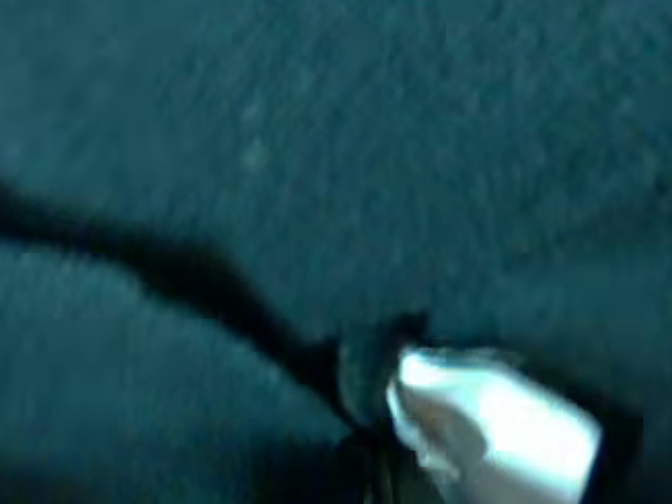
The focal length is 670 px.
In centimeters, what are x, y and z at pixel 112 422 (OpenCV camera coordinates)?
(-4.0, 3.1, 12.4)

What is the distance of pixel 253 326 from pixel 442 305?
0.033 metres

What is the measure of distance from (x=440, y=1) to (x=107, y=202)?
6.8cm

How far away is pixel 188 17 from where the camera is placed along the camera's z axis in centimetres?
10.2

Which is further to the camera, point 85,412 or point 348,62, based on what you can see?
point 85,412

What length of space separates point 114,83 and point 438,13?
0.188 ft

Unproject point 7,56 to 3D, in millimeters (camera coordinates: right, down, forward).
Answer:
(-59, -35, 121)

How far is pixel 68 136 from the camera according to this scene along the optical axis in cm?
12.0

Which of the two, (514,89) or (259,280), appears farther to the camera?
(259,280)

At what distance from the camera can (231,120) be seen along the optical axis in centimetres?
10.4

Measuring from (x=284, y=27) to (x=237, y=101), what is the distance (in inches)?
0.55

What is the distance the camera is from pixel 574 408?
0.093m

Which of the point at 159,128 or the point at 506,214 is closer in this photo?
the point at 506,214

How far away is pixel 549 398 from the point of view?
0.308 ft

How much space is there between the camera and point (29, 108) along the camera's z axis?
0.122 m

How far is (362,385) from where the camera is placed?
4.07 inches

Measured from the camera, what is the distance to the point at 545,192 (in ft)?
0.282
